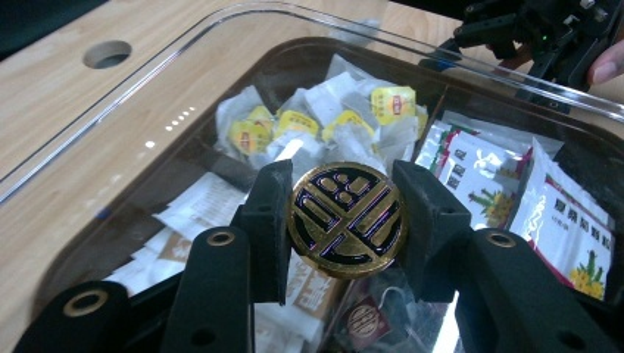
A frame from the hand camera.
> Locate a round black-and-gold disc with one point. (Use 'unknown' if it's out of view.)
column 346, row 219
